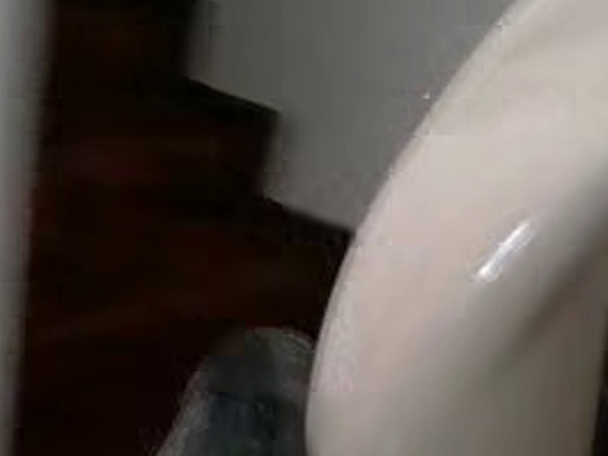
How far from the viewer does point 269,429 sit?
0.064 m

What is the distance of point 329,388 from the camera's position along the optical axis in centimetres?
6.2

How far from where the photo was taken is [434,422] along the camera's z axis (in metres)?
0.058

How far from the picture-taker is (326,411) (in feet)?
0.205
